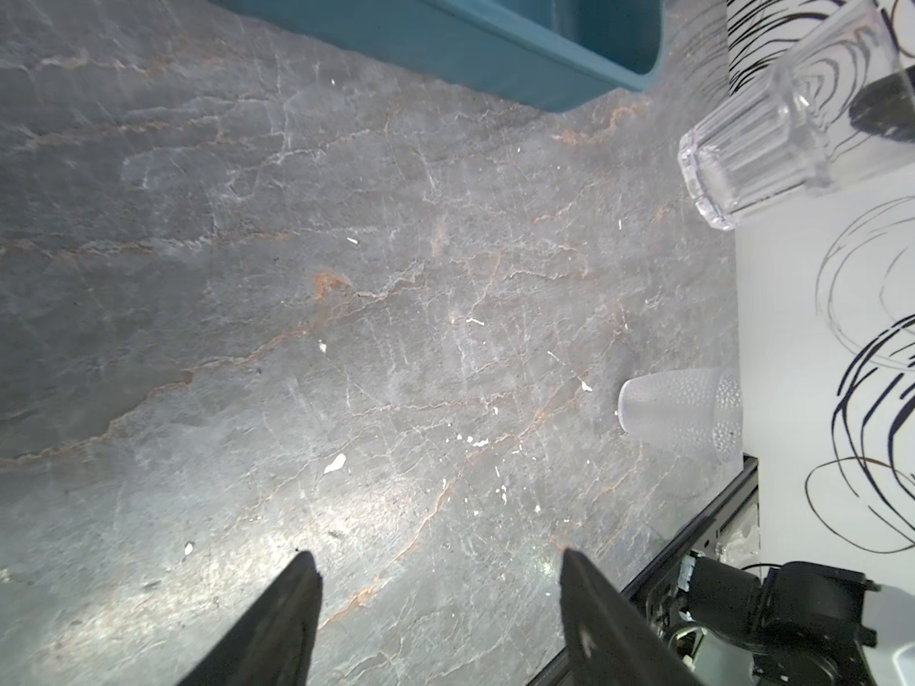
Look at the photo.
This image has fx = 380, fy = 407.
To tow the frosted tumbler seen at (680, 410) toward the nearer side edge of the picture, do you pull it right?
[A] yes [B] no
[A] yes
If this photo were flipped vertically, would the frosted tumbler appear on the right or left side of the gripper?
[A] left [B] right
[B] right
